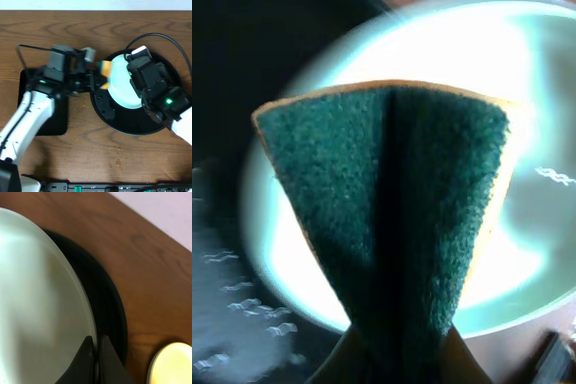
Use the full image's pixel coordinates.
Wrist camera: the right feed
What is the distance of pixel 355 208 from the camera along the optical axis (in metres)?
0.064

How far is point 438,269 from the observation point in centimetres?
6.2

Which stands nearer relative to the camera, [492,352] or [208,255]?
[208,255]

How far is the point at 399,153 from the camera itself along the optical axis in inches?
2.69

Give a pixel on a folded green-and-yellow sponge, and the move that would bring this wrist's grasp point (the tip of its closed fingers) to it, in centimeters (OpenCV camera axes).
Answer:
[388,203], offset (-0.3, -3.2, -2.7)

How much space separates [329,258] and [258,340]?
210 mm

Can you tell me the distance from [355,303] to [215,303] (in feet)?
0.634

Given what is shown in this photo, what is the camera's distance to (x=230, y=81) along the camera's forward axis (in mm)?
244

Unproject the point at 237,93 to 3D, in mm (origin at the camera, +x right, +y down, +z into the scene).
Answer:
(-102, -69, 246)

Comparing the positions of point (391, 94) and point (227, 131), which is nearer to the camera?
point (391, 94)

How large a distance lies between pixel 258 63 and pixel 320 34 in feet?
0.227

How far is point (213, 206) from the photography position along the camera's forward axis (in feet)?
0.749

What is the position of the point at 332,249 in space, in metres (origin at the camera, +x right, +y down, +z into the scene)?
(-0.009, 0.010, 0.062)

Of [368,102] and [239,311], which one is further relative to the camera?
[239,311]

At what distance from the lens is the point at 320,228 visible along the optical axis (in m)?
0.062

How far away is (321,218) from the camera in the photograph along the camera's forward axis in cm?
6.2

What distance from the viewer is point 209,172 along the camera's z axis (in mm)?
229
